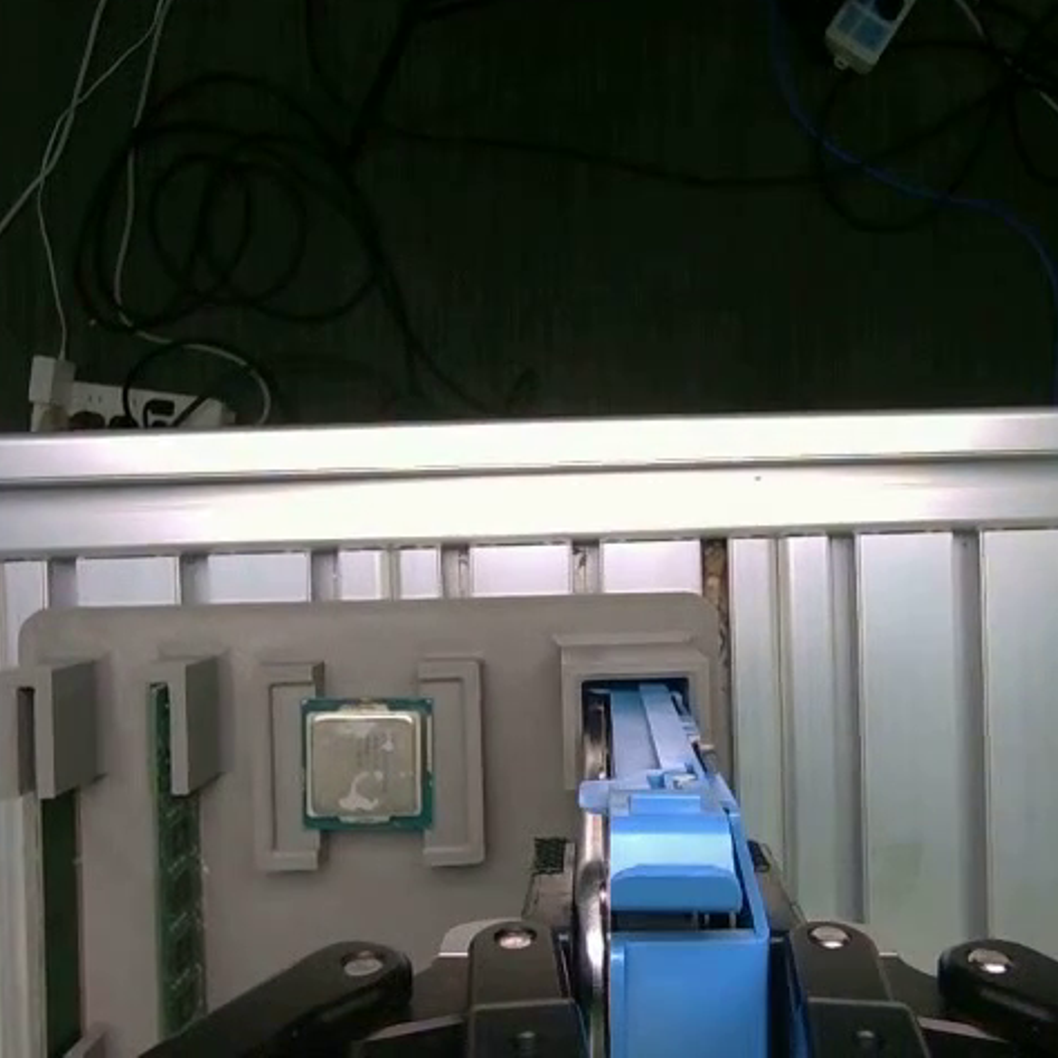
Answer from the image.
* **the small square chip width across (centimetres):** 3.4
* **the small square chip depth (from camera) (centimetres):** 24.8
